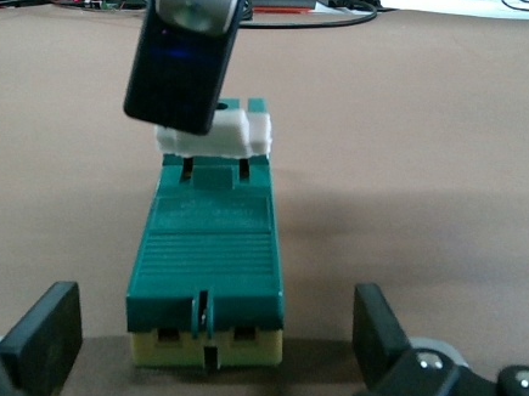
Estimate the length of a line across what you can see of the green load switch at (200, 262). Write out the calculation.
Actual size ≈ 4.4 cm
Endpoints: (134, 262), (280, 262)
Apparent size = 280 − 134 = 146 px
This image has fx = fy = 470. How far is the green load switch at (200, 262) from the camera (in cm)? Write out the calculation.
Depth = focal length × actual size ÷ apparent size = 470 × 4.4 ÷ 146 = 14.2 cm
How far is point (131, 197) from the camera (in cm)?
22.5
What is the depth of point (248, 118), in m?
0.185
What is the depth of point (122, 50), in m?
0.454
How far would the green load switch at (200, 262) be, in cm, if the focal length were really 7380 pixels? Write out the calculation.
Depth = focal length × actual size ÷ apparent size = 7380 × 4.4 ÷ 146 = 222.4 cm
